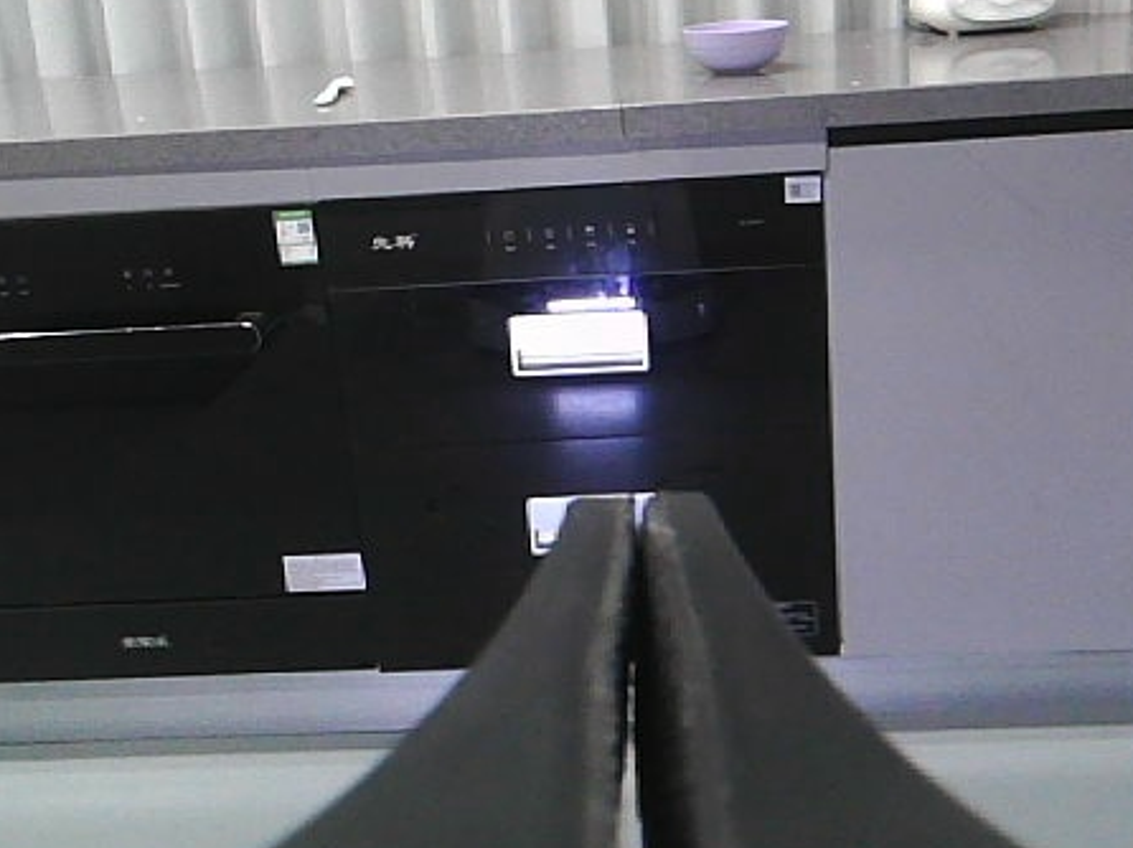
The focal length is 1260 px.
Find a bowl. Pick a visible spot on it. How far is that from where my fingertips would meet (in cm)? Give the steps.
Where the fingertips would meet: pixel (643, 585), depth ~ 12.0 cm
Bowl: pixel (735, 46), depth ~ 151.1 cm
Ahead = object depth - fingertip depth = 151.1 - 12.0 = 139.1 cm
Right of the fingertips ~ 11.2 cm
Down from the fingertips ~ -30.0 cm
Total distance = sqrt(ahead**2 + right**2 + down**2) = sqrt(139.1**2 + 11.2**2 + (-30.0)**2) = 142.7 cm
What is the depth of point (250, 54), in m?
2.080
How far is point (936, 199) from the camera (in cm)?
140.0
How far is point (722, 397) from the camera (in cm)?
151.1
